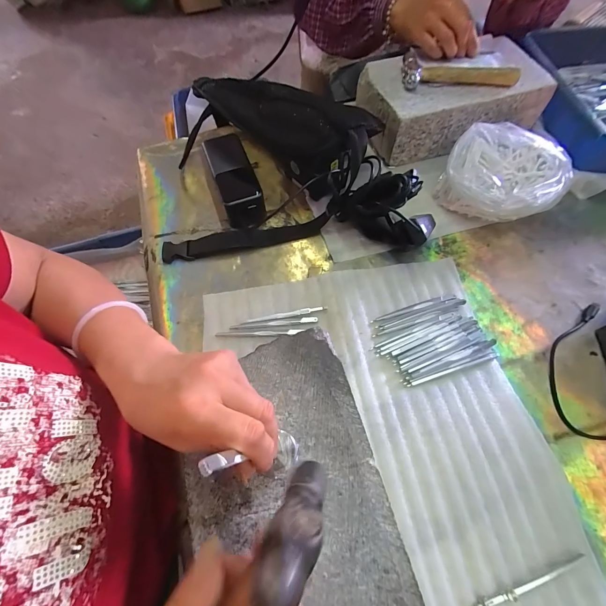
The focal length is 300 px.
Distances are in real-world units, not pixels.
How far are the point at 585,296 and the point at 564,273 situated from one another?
36 mm

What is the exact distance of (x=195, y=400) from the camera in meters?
0.178

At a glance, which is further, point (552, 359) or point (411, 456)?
point (552, 359)

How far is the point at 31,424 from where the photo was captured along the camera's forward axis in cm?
18.5

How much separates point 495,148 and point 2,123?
2192 mm

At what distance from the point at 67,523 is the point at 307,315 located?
26.0 cm

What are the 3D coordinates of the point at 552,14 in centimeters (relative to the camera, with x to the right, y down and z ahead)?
(41.3, -47.8, 50.3)

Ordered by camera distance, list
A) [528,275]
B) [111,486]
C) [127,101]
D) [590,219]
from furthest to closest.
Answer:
[127,101], [590,219], [528,275], [111,486]

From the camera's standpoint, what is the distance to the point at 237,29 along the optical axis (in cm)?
175.9

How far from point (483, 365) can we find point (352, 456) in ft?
0.610

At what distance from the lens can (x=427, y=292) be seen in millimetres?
371

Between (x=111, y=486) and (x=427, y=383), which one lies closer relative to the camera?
(x=111, y=486)

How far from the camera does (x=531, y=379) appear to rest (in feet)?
1.081

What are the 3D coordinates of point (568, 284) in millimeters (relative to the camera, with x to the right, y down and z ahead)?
(331, -22, 378)

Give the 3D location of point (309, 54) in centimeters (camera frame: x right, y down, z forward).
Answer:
(1.7, -68.6, 83.9)

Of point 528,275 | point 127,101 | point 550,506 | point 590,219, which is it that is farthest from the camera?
point 127,101

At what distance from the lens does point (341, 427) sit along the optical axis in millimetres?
256

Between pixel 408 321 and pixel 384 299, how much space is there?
0.039 m

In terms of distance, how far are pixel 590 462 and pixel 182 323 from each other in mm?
444

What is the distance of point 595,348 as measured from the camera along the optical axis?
0.341 meters

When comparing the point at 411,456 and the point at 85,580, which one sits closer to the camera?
the point at 85,580

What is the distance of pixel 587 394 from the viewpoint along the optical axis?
0.319m

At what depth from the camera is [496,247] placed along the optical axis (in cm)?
40.6
